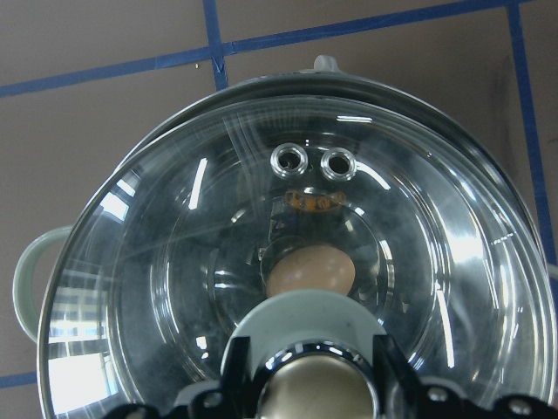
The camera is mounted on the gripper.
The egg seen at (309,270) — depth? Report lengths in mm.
260 mm

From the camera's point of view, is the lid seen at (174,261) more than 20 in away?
nope

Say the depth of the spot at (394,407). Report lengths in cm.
12.6 cm

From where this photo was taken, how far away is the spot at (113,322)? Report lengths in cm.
20.8 cm

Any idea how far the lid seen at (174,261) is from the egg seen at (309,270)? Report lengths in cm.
8.5 cm

